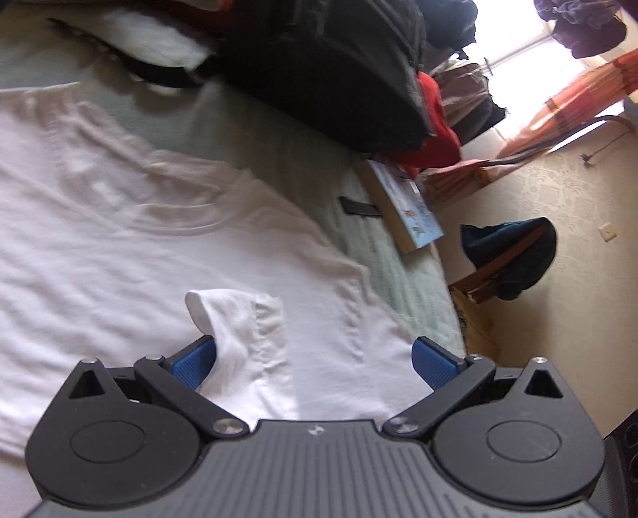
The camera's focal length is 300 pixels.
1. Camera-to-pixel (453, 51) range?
119.0 cm.
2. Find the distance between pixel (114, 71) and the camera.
17.7 cm.
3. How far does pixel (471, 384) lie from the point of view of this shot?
7.4 cm.
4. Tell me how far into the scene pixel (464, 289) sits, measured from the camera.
107.9 cm.
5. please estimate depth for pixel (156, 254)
15.6 cm.
